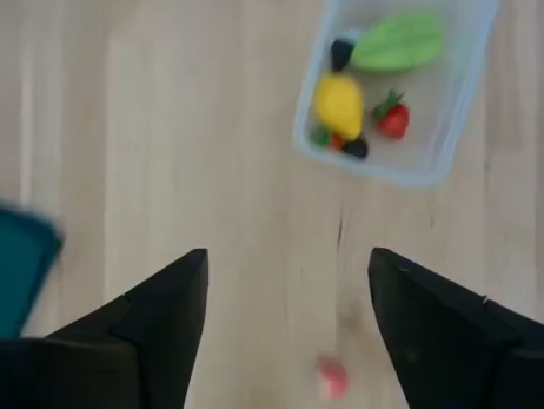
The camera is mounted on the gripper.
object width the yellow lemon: 4 cm.
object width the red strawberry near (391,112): 3 cm.
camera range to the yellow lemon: 34 cm.
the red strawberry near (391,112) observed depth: 36 cm.
